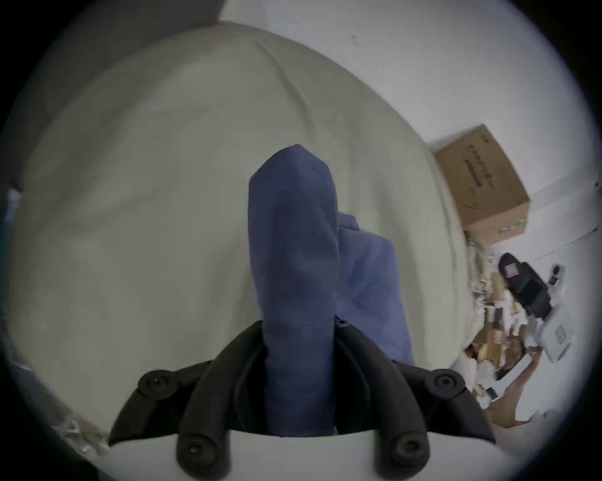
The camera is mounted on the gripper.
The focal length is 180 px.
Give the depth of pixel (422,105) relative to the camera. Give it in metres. Depth: 0.632 metres.
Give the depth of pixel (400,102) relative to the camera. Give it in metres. Depth: 0.662 metres.
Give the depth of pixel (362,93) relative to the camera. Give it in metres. Depth: 0.475 metres.
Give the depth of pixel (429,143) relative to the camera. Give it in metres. Depth: 0.859 metres.
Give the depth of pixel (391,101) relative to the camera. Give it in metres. Depth: 0.676 metres.
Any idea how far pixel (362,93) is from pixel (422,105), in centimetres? 51.3 centimetres
